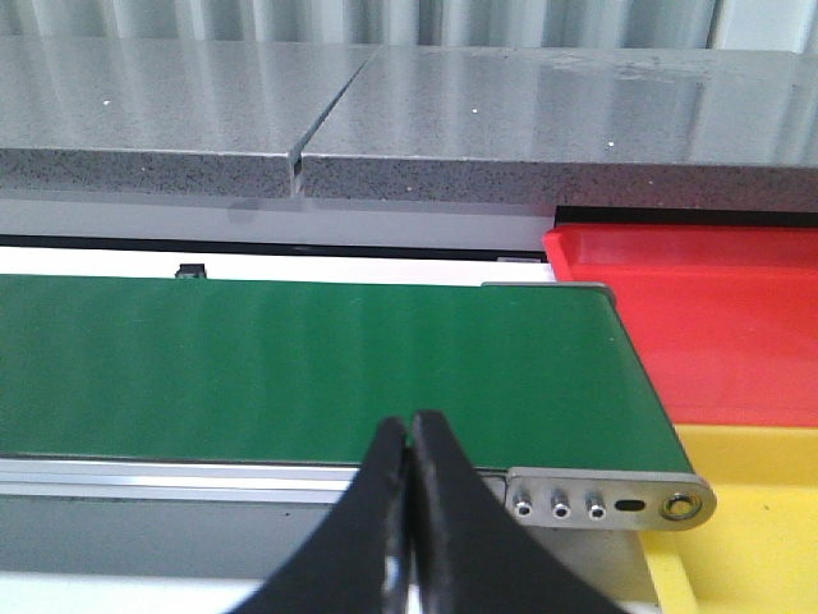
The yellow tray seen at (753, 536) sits 30.5 cm from the camera.
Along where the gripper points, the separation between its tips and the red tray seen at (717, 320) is 34.1 cm.
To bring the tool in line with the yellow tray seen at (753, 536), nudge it right.
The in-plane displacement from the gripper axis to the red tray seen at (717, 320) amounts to 22.8 cm to the right and 11.5 cm down.
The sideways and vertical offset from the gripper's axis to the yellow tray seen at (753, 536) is 16.3 cm to the right and 14.6 cm down.
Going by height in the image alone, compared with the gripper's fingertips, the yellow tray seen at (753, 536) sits lower.
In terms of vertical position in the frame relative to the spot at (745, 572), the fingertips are further up.
